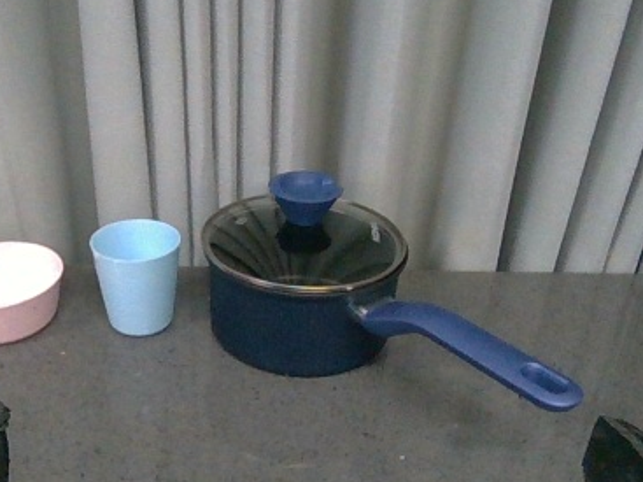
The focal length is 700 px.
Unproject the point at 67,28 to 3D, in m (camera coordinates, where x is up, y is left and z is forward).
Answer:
(0.188, 0.224, 0.602)

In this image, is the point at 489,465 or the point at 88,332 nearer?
the point at 489,465

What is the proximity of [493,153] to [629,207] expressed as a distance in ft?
0.533

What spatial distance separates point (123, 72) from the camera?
59.8cm

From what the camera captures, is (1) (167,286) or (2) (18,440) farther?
(1) (167,286)

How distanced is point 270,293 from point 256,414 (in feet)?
0.298

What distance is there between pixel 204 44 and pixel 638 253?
49.1cm

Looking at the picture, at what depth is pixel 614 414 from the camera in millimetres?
557

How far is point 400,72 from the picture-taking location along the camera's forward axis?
0.647 meters

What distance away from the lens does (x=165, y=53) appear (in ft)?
1.958

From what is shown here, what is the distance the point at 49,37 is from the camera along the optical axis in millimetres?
603

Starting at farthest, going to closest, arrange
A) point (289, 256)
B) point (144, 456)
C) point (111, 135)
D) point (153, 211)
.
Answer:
point (153, 211), point (111, 135), point (289, 256), point (144, 456)

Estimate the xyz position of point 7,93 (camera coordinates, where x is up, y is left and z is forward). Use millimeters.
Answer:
(130, 275, 591)

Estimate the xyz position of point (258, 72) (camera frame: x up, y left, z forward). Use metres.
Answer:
(0.147, 0.056, 0.618)

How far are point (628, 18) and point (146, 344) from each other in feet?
1.631

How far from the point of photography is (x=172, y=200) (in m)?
0.668

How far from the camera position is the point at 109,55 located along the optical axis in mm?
587

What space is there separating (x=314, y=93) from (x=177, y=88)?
0.127 meters

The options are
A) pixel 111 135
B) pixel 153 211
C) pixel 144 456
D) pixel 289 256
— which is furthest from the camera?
pixel 153 211

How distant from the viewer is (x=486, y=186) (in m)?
0.700

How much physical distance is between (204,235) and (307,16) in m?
0.209

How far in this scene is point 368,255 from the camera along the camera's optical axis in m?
0.574

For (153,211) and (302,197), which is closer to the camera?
(302,197)
